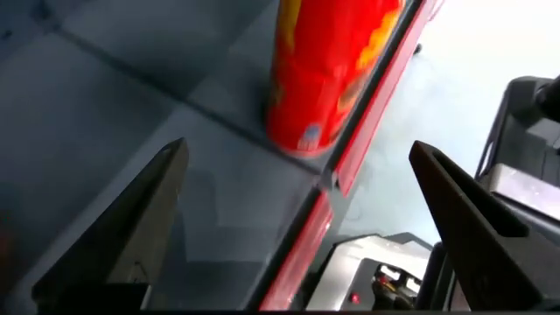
Q: If I'm looking through this camera, how far away is the point at (227, 191) in cm?
A: 22.6 centimeters
Q: closer one? the point at (234, 203) / the point at (388, 207)
A: the point at (234, 203)
Q: What's the depth to the point at (388, 65) in cm?
A: 29.9 centimeters
